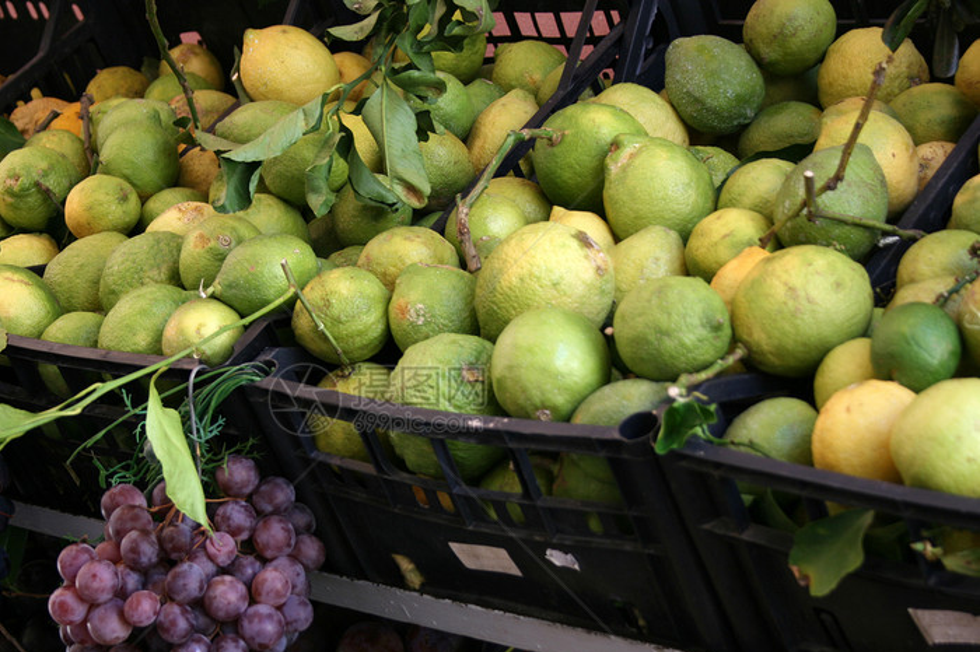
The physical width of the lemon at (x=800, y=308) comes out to 7.2cm.
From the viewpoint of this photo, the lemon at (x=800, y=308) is 77.9cm away.
